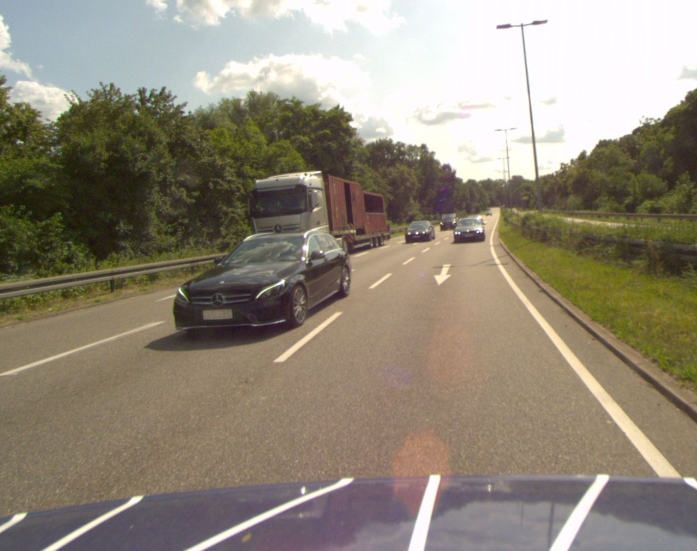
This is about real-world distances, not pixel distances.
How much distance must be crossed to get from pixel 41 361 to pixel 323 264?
4.16m

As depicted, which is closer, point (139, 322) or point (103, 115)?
point (139, 322)

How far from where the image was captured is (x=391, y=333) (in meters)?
7.48

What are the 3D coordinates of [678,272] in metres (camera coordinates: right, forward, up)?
(5.76, 7.78, 0.02)

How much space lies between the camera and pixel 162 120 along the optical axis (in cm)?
2402

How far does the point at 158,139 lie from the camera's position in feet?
70.2

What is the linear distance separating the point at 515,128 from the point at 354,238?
31.4m

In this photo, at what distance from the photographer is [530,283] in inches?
433

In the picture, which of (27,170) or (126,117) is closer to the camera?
(27,170)

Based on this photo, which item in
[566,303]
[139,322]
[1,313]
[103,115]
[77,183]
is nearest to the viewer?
[566,303]

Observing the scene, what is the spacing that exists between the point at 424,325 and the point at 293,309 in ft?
6.64

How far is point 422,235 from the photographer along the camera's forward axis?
109ft

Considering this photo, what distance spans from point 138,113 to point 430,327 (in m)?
20.2

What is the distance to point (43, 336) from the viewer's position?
10.6 m

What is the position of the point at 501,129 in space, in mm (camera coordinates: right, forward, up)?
(16313, 49088, 15322)

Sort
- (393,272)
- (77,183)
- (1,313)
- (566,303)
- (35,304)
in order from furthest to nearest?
1. (77,183)
2. (393,272)
3. (35,304)
4. (1,313)
5. (566,303)

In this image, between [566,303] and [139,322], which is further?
[139,322]

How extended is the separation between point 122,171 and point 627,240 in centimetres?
1720

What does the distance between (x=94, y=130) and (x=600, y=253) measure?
20934 mm

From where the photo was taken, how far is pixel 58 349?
29.4 feet

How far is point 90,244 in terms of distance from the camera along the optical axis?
20735mm

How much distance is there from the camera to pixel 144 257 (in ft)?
70.0

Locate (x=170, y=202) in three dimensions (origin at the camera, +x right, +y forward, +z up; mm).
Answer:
(-8130, 25444, 3591)
